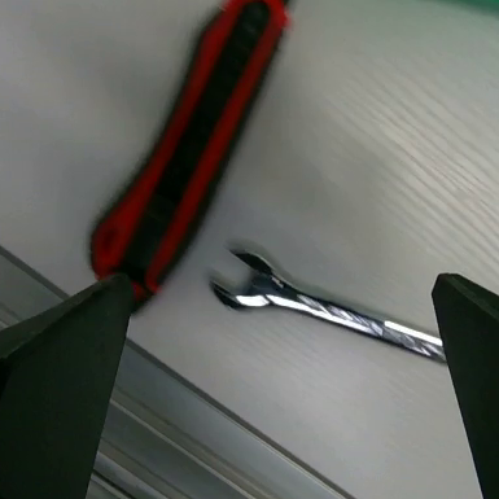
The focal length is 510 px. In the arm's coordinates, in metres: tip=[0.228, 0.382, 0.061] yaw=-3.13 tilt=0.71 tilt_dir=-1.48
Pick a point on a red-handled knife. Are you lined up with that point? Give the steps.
Red-handled knife: at (197, 144)
Where the gripper would land if lowered vertically: (293, 236)
Offset right in the image ≈ -0.037 m
Offset up in the image ≈ 0.040 m
Image right, in the arm's axes = (cos(yaw), sin(yaw)) = (cos(-3.13), sin(-3.13)) = (-1.000, -0.012)
Image up, in the arm's axes = (-sin(yaw), cos(yaw)) = (0.012, -1.000)
Move = offset right × image right + offset up × image up = -0.037 × (-1.000, -0.012) + 0.040 × (0.012, -1.000) = (0.037, -0.040) m
Goal = tip + move = (0.228, 0.382) + (0.037, -0.040) = (0.265, 0.342) m
Distance to move = √(0.037² + (-0.040)²) = 0.054 m
Lined up (within 0.02 m)? 0.054 ≥ 0.02, so no
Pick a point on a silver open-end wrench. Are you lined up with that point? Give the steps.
Silver open-end wrench: at (320, 309)
Where the gripper would land if lowered vertically: (293, 236)
Offset right in the image ≈ 0.013 m
Offset up in the image ≈ -0.032 m
Image right, in the arm's axes = (cos(yaw), sin(yaw)) = (cos(-3.13), sin(-3.13)) = (-1.000, -0.012)
Image up, in the arm's axes = (-sin(yaw), cos(yaw)) = (0.012, -1.000)
Move = offset right × image right + offset up × image up = 0.013 × (-1.000, -0.012) + (-0.032) × (0.012, -1.000) = (-0.013, 0.032) m
Goal = tip + move = (0.228, 0.382) + (-0.013, 0.032) = (0.215, 0.414) m
Distance to move = √((-0.013)² + 0.032²) = 0.035 m
Lined up (within 0.02 m)? 0.035 ≥ 0.02, so no
